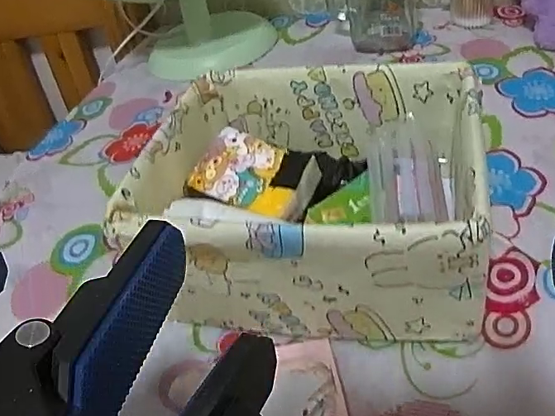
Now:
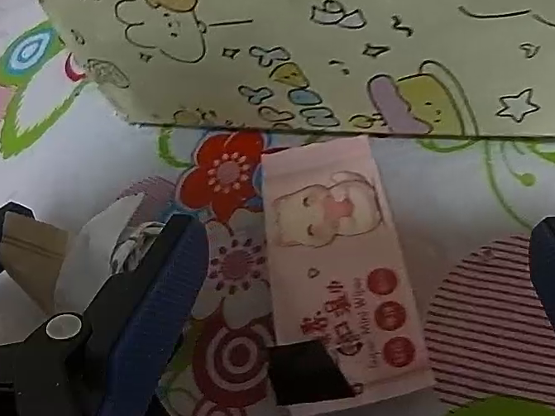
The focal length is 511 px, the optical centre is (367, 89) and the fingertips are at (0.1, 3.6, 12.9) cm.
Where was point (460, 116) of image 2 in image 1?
[382, 330]
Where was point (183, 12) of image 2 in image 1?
[217, 273]
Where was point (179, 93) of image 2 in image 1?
[210, 311]
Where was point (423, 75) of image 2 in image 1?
[357, 311]
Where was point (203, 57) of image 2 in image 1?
[228, 295]
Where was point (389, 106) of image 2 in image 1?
[340, 325]
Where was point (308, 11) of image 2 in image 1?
[291, 280]
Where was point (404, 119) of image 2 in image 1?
[349, 331]
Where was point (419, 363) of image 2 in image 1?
out of view
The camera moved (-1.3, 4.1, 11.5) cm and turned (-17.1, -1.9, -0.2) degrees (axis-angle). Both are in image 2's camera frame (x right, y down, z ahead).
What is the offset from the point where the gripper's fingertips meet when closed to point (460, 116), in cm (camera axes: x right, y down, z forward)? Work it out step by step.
Same point in image 1: (382, 330)
Lens distortion: noticeable, but triangulation still works here
With the camera's turn undone = (382, 330) rotated by (17.1, 1.9, 0.2) degrees = (397, 162)
Shift in x = 397 - 460 = -63 px
Pixels from centre = 397 - 367 = 30 px
Depth = (focal length × move right - pixels from centre × move ahead) / shift = (511 × (-1.3) - 30 × 11.5) / (-63) = (-664.3 - 345) / (-63) = -1009.3 / (-63) = 16.0 cm
Right of the camera = (x - centre x) × depth / focal length = (460 - 367) × 16.0 / 511 = 2.9 cm
Down from the camera = (y - centre y) × depth / focal length = (116 - 89) × 16.0 / 511 = 0.8 cm
From the fingertips = (right, down, depth) - fingertips = (2.9, 0.8, 16.0) - (0.1, 3.6, 12.9) = (2.8, -2.8, 3.1) cm
Between the fingers? no
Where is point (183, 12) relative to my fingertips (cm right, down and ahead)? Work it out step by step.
Same point in image 1: (217, 273)
Lens distortion: too large to triangulate
Depth ≈ 14.3 cm
Right of the camera ≈ -5.5 cm
Down from the camera ≈ -2.3 cm
From the fingertips = (right, down, depth) - fingertips = (-5.5, -2.3, 14.3) - (0.1, 3.6, 12.9) = (-5.6, -5.9, 1.4) cm
Between the fingers? no
